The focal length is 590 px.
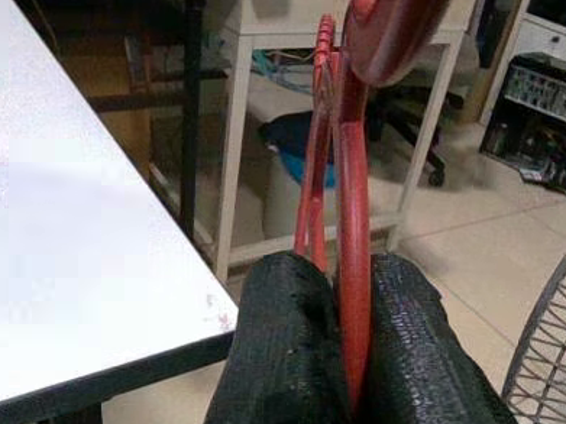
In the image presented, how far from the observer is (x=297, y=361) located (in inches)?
2.43

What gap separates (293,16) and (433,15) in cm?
109.1

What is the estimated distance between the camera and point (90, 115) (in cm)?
43.4

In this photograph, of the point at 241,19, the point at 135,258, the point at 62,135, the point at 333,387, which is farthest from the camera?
the point at 241,19

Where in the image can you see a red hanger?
(346, 145)

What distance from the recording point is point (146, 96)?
1.102 meters

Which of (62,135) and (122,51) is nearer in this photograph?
(62,135)

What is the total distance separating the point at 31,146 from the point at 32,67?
161mm

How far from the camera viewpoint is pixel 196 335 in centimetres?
25.8

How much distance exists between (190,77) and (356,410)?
1.085 metres

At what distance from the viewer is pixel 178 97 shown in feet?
3.747

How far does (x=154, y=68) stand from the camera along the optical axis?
1.120m

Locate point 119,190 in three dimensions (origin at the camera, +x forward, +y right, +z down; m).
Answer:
(0.348, -0.098, -0.013)

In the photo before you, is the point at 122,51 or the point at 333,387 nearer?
the point at 333,387

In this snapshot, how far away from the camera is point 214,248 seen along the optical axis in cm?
131.3

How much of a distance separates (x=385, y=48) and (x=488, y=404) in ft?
0.133

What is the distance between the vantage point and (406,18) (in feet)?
0.200

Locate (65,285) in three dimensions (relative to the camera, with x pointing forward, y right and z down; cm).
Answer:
(27.0, -10.1, 3.4)
